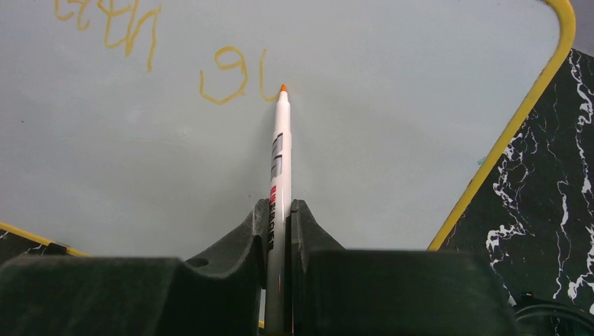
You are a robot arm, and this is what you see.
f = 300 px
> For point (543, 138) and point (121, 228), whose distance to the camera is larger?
point (543, 138)
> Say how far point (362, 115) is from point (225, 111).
3.2 inches
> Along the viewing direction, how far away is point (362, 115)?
6.8 inches
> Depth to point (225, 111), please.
7.3 inches
